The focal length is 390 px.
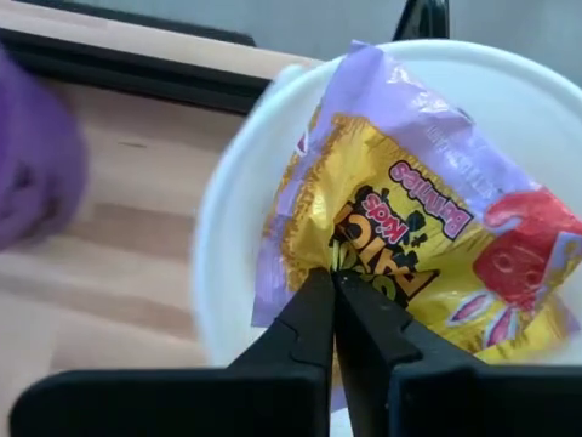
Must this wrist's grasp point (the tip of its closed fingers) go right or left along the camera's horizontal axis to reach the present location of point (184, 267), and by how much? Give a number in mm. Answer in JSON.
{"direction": "left", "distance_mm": 78}

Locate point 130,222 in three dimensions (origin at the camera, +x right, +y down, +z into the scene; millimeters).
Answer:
(-100, 3, 246)

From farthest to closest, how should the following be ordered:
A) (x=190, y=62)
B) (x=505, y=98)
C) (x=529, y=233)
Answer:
(x=190, y=62), (x=505, y=98), (x=529, y=233)

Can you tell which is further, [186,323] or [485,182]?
[186,323]

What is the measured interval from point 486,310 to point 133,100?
231 mm

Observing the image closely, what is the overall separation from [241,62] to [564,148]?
172mm

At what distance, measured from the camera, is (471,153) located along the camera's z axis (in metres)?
0.104

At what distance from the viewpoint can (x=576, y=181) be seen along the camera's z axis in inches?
5.36

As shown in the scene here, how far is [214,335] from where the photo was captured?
0.126 meters

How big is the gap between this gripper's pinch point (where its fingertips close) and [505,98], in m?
0.086

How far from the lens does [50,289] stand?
0.249 m

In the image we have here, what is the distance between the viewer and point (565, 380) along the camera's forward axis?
3.4 cm

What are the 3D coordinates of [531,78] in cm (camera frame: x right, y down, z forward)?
(7.6, -4.4, 12.1)

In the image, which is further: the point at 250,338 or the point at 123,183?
the point at 123,183

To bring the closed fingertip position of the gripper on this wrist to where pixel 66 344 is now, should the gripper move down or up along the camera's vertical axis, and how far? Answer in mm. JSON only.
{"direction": "down", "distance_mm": 60}

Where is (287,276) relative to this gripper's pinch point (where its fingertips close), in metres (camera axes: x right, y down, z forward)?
(-0.014, -0.003, 0.001)

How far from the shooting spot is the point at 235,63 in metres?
0.231

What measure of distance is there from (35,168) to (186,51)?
0.106 m

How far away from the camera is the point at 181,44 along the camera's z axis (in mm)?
237

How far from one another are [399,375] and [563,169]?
0.123 metres

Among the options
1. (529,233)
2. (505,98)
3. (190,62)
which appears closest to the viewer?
(529,233)

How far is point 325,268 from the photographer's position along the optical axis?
0.104 metres

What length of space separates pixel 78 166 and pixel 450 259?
0.729 feet

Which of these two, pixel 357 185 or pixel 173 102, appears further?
pixel 173 102

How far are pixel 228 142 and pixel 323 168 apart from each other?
14.7 cm

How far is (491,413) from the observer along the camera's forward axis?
0.035 m

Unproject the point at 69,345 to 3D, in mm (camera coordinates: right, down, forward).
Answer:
(-138, 79, 246)
